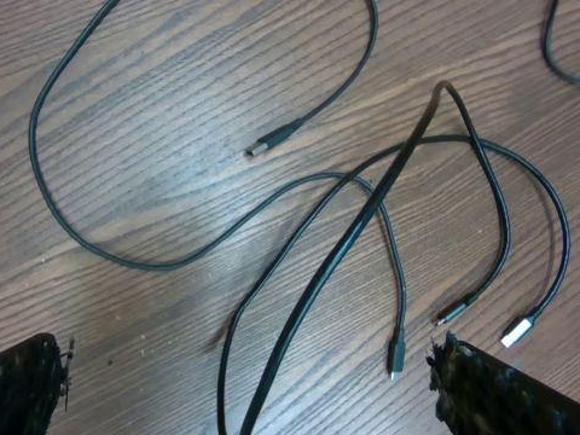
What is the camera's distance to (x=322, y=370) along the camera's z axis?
0.308 metres

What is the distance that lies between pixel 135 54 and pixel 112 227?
0.127 meters

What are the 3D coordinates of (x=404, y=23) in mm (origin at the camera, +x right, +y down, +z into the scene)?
(94, -160, 333)

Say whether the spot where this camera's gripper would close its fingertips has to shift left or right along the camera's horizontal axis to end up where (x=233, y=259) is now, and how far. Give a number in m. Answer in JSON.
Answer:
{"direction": "left", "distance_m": 0.033}

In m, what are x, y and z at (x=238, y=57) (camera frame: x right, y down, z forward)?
(-0.040, -0.122, 0.296)

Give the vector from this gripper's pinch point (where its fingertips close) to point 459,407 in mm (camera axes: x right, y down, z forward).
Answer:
(47, 9, -4)

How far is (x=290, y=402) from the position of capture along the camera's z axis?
0.301m

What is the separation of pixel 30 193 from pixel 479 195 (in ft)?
1.151

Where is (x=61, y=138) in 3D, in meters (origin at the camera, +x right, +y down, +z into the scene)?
(-0.161, -0.056, 0.261)

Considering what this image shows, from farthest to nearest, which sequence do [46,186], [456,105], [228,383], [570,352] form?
[570,352] > [456,105] > [228,383] > [46,186]

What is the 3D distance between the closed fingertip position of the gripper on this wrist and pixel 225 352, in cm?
20.5

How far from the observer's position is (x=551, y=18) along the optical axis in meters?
0.368

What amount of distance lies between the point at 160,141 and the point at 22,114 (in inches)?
3.75

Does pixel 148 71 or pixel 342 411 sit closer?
pixel 148 71

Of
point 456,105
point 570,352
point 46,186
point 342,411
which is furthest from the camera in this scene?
point 570,352

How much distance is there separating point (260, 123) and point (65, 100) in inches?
5.52

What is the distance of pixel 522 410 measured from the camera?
0.072 m

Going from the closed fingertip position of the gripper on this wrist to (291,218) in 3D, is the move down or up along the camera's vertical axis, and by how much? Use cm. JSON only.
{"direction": "up", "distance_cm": 3.3}

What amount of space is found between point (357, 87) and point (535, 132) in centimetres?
17.0

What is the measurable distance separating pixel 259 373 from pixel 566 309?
0.279 metres

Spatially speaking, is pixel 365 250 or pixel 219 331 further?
pixel 365 250

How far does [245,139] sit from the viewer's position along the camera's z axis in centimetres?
29.6

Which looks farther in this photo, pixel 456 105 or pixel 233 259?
pixel 456 105

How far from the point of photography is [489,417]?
0.081m

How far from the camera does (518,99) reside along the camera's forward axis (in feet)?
1.180

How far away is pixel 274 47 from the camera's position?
11.95 inches

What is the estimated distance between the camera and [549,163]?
1.200 ft
